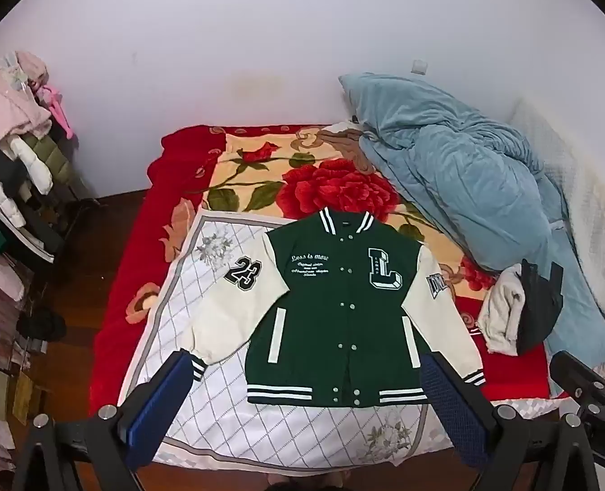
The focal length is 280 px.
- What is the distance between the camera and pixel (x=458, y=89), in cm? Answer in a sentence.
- From the lens, pixel (x=458, y=89) is about 117.5 centimetres away.
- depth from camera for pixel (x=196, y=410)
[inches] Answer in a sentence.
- Looking through the camera, pixel (x=196, y=410) is about 23.0 inches away.
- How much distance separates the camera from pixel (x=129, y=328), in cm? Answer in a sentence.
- Looking through the camera, pixel (x=129, y=328) is about 70.5 centimetres away.
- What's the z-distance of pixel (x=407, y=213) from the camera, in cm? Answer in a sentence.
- Pixel (x=407, y=213) lies at roughly 104.4 centimetres from the camera.
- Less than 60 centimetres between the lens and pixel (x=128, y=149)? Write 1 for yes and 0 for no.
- 0
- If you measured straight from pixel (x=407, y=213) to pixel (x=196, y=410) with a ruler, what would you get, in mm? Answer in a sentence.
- The distance separating pixel (x=407, y=213) and pixel (x=196, y=410) is roughly 999 millimetres.
